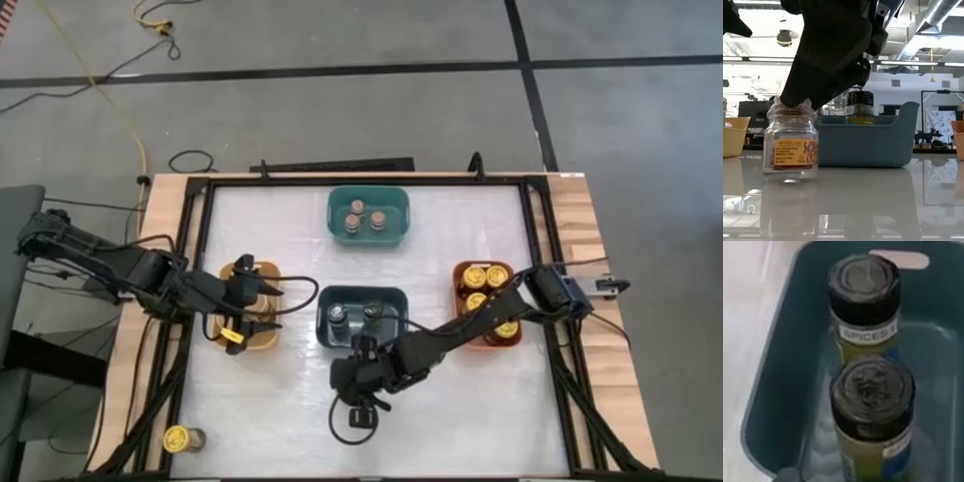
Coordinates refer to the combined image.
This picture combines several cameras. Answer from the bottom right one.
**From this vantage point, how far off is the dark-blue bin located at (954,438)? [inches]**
Estimated at 13.2 in.

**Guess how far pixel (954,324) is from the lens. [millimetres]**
That's 391 mm.

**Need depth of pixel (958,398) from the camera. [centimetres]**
It's roughly 35.7 cm from the lens.

